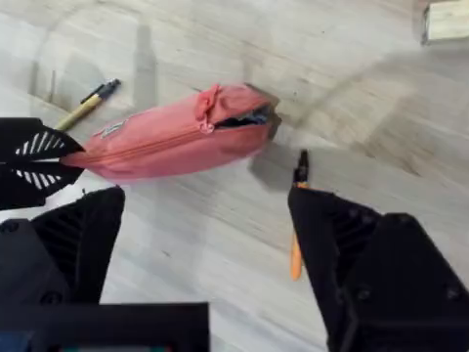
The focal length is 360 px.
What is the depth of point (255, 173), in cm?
40.3
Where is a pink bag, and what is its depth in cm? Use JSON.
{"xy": [185, 137], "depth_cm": 33.1}
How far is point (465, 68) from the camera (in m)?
0.32
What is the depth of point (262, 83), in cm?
38.2
